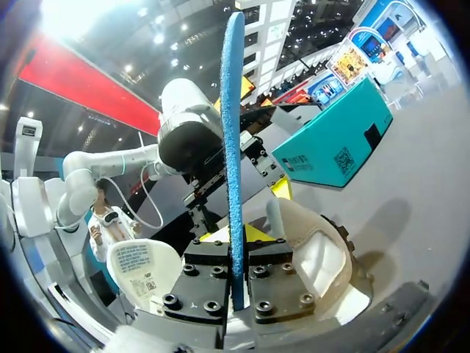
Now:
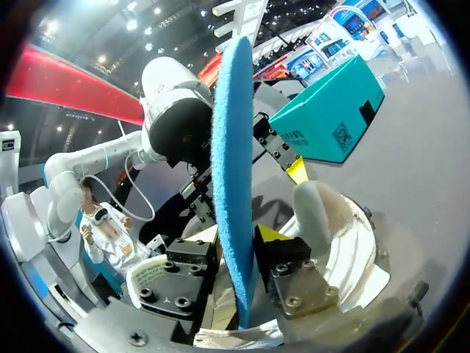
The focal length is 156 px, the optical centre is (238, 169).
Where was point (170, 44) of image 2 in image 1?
[195, 62]
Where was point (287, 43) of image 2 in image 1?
[308, 67]
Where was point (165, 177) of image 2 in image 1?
[179, 192]
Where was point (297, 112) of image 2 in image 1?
[303, 136]
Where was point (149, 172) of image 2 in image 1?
[164, 185]
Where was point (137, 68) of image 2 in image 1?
[161, 83]
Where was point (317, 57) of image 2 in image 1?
[337, 82]
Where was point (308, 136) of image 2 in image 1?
[312, 160]
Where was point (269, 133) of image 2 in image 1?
[261, 154]
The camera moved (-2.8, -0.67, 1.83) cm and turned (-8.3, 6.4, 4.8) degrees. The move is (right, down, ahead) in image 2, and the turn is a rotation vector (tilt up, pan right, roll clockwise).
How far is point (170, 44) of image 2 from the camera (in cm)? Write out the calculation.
Same point in image 1: (195, 62)
Lens distortion: too large to triangulate
Depth by eye ≈ 386.7 cm
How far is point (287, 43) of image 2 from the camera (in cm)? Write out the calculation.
Same point in image 1: (308, 67)
Lens distortion: too large to triangulate
Depth by eye ≈ 564.5 cm
